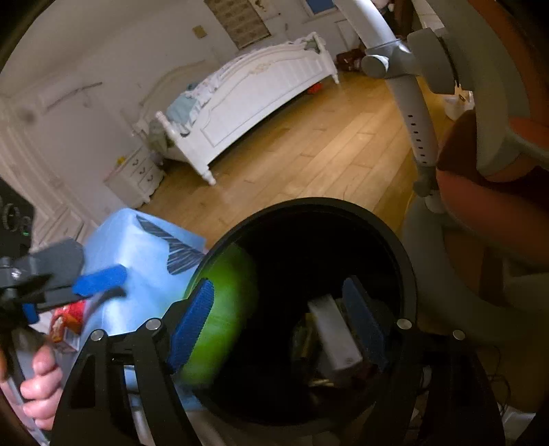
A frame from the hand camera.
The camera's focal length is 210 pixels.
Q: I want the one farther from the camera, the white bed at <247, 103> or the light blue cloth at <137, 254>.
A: The white bed
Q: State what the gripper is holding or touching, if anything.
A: Apparently a blurry green object, at the left jaw.
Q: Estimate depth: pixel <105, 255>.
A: 23.4 cm
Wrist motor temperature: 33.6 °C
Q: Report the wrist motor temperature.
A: 33.6 °C
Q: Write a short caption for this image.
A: A gripper reaches over a round black bin in a bedroom with a wooden floor.
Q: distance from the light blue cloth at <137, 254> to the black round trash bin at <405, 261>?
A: 28.1 cm
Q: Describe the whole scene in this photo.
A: The view is tilted and shows a bedroom with a light wooden floor, a white bed and a small white cabinet in the background. In the foreground, a dark gripper is above a round black bin with a few items inside, and a blurry green object is near its left jaw. A light blue item is on the left, and part of a chair with reddish-brown padding is on the right.
